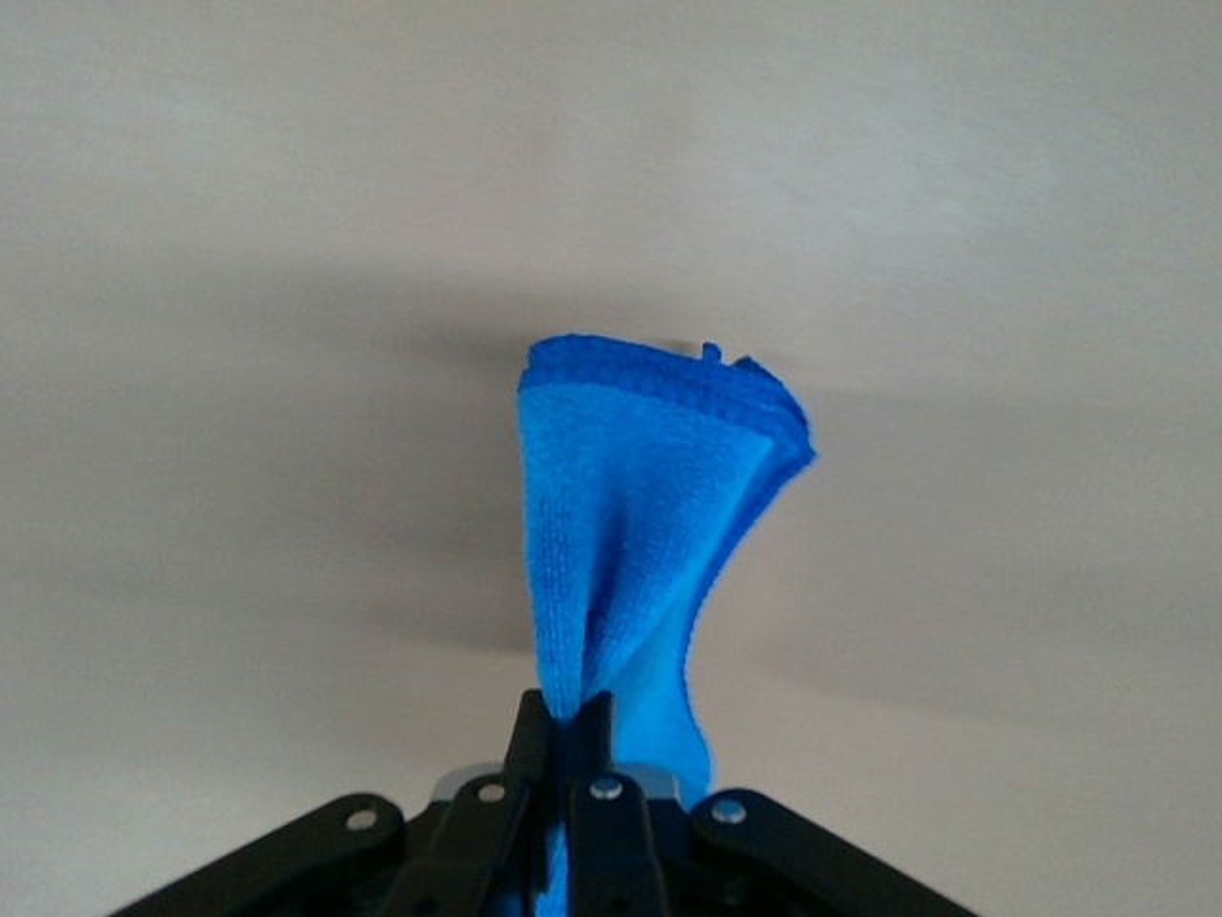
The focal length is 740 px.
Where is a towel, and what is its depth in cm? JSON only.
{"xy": [655, 449], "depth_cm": 15.4}
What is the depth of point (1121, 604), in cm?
33.9
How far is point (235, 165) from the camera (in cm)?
31.7
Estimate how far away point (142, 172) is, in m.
0.32
